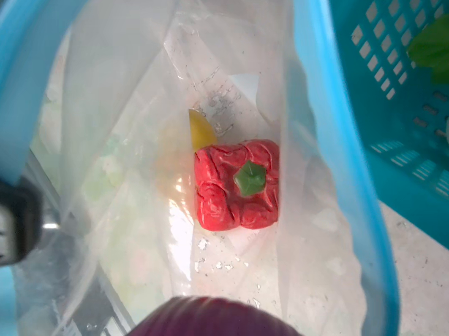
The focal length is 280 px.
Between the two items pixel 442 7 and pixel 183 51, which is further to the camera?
pixel 183 51

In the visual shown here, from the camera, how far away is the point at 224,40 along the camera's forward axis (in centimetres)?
29.7

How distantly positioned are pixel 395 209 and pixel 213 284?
204 mm

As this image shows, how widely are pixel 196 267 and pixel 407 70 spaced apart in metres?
0.234

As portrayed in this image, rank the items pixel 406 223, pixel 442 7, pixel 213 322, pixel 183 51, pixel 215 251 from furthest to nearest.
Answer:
pixel 183 51, pixel 215 251, pixel 406 223, pixel 442 7, pixel 213 322

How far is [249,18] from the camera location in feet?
0.924

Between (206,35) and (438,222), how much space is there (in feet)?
0.865

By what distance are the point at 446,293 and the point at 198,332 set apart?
0.202 meters

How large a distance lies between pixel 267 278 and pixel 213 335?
0.655 ft

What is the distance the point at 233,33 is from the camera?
292 mm

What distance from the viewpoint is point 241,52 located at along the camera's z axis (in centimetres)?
28.5

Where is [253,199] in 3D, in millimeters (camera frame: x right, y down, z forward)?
(23, 24, 224)

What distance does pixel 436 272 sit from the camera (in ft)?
0.634

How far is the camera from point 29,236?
0.211 ft

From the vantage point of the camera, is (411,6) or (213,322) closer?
(213,322)

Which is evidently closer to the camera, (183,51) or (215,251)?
(215,251)

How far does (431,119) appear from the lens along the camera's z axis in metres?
0.203

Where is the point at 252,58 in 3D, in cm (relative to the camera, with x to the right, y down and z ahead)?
(2.5, -9.3, 27.9)

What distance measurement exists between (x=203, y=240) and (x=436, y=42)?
22.5 centimetres

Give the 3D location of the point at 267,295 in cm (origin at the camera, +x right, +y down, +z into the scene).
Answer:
(3.9, 10.9, 25.0)

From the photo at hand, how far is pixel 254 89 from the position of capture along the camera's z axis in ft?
0.910

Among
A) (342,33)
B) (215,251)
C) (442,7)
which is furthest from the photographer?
(215,251)

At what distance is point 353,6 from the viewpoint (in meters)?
0.139
